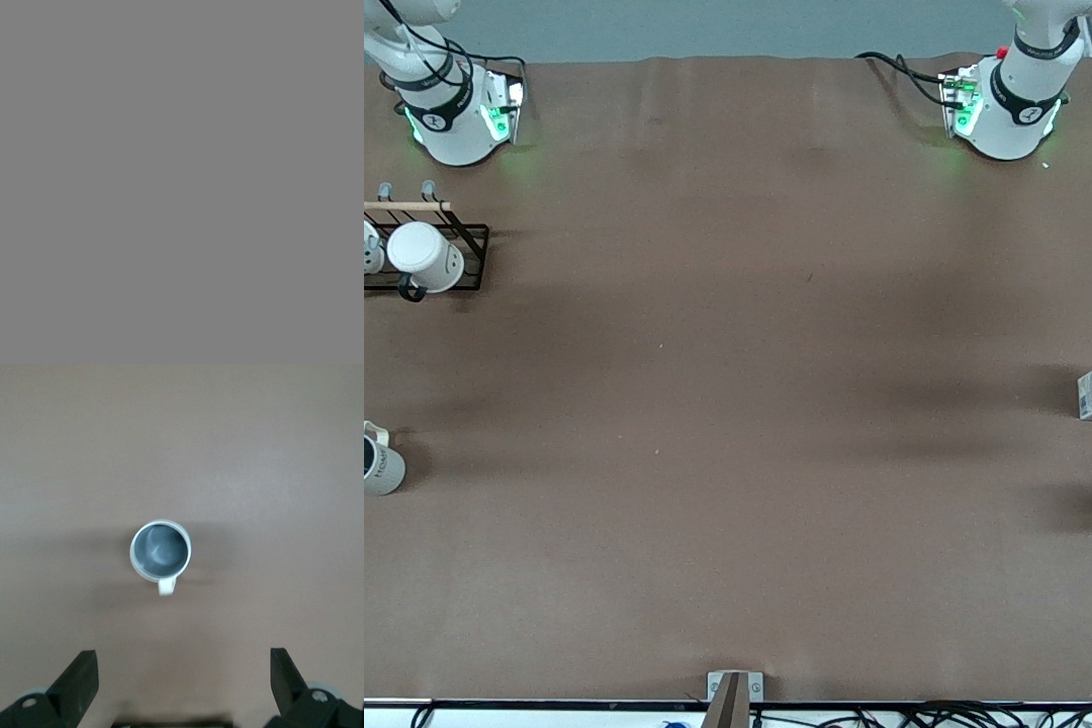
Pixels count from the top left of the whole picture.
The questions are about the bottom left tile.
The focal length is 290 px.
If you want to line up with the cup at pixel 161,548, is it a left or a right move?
left
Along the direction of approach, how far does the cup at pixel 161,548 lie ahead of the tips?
about 33.0 cm
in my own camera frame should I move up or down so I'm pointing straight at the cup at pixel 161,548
up
